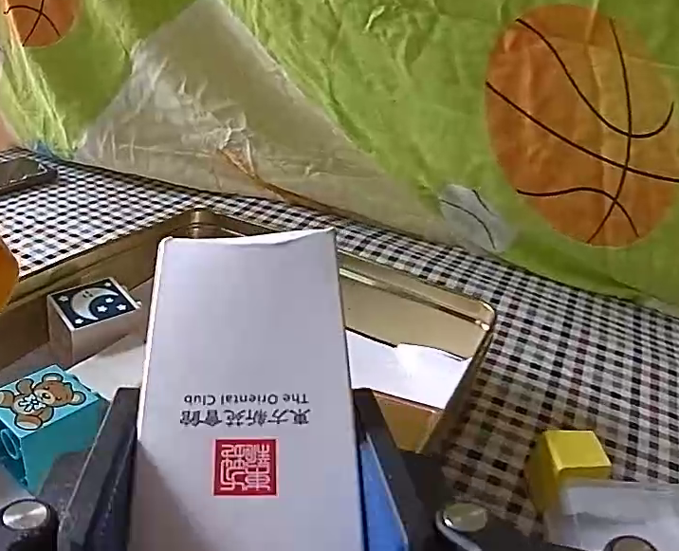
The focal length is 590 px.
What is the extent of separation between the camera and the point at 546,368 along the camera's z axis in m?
0.340

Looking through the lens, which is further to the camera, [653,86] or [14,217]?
[14,217]

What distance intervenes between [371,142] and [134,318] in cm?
24.7

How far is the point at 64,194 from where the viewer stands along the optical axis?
0.479m

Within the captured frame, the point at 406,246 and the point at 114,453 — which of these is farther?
the point at 406,246

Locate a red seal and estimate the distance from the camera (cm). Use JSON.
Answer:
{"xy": [247, 468], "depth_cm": 9.7}

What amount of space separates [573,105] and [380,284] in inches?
7.40

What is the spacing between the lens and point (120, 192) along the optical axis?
49.8 cm

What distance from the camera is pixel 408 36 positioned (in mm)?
385

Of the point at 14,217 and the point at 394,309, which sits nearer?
the point at 394,309

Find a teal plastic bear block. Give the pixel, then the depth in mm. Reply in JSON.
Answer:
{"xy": [40, 422], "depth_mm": 188}

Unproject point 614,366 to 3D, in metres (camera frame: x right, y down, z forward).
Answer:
(0.182, 0.059, 0.349)

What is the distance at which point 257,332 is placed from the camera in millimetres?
115

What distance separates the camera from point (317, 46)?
1.366ft

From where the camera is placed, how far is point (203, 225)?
0.355m

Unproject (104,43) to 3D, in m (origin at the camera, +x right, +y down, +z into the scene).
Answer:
(-0.210, -0.215, 0.474)

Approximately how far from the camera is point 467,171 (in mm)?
414

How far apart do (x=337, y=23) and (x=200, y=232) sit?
186 mm

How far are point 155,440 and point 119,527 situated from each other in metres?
0.019
